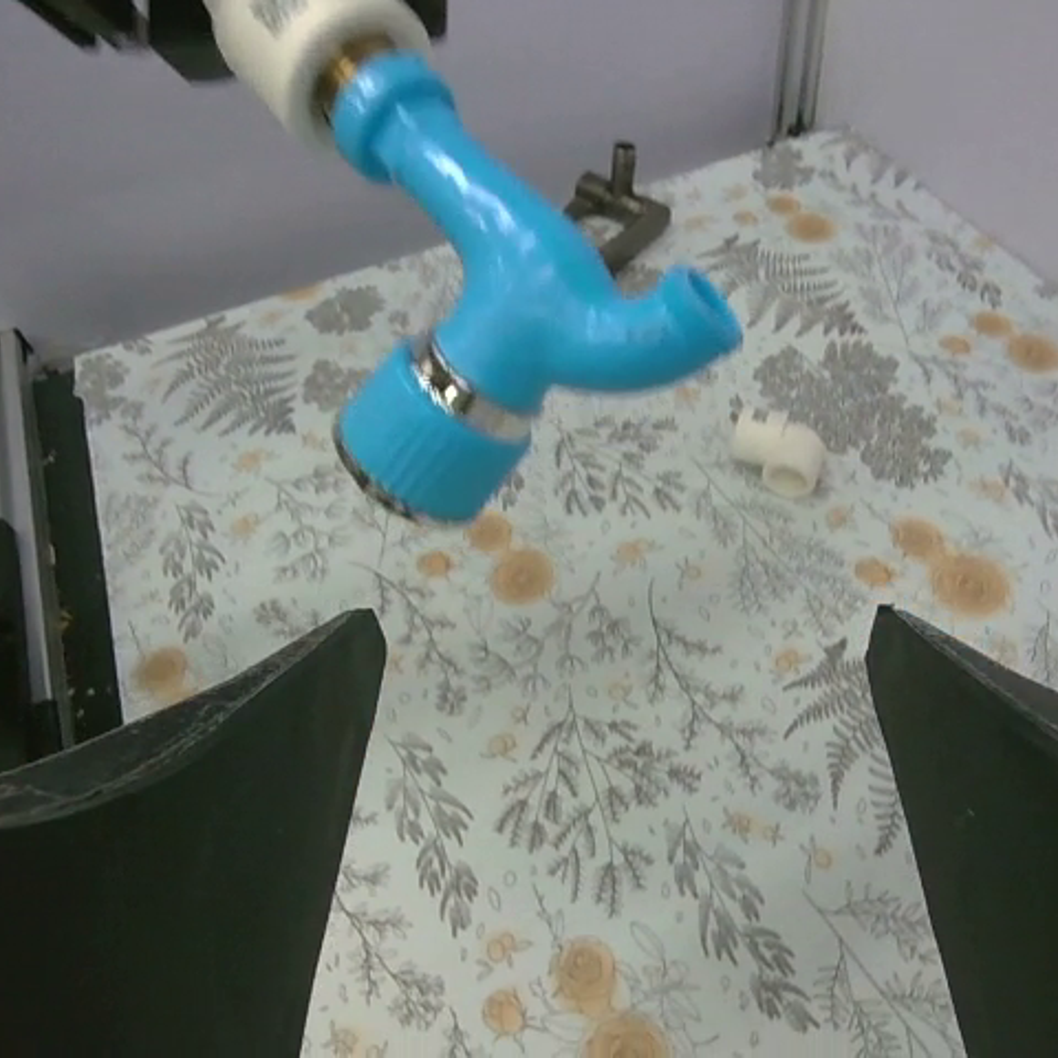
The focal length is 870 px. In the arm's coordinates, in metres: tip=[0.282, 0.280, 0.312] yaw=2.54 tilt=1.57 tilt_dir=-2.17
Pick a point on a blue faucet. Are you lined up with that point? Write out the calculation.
Blue faucet: pixel (435, 428)
Spot straight below the gripper: (631, 999)
Gap right in the picture ~ -0.038 m
Gap up in the picture ~ 0.049 m
Picture right, in the arm's axes = (cos(yaw), sin(yaw)) = (cos(2.54), sin(2.54)) = (-0.824, 0.566)
Picture up, in the arm's axes = (-sin(yaw), cos(yaw)) = (-0.566, -0.824)
Move = gap right * picture right + gap up * picture up = -0.038 * (-0.824, 0.566) + 0.049 * (-0.566, -0.824) = (0.004, -0.062) m
Target = tip + move = (0.282, 0.280) + (0.004, -0.062) = (0.286, 0.218) m
Distance to move = sqrt(0.004**2 + (-0.062)**2) = 0.062 m
Lined up (within 0.02 m)? 0.062 >= 0.02, so no
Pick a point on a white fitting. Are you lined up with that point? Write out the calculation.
White fitting: pixel (768, 441)
Spot straight below the gripper: (631, 999)
Gap right in the picture ~ 0.089 m
Gap up in the picture ~ 0.302 m
Picture right, in the arm's axes = (cos(yaw), sin(yaw)) = (cos(2.54), sin(2.54)) = (-0.824, 0.566)
Picture up, in the arm's axes = (-sin(yaw), cos(yaw)) = (-0.566, -0.824)
Move = gap right * picture right + gap up * picture up = 0.089 * (-0.824, 0.566) + 0.302 * (-0.566, -0.824) = (-0.244, -0.198) m
Target = tip + move = (0.282, 0.280) + (-0.244, -0.198) = (0.038, 0.082) m
Distance to move = sqrt((-0.244)**2 + (-0.198)**2) = 0.314 m
Lined up (within 0.02 m)? 0.314 >= 0.02, so no
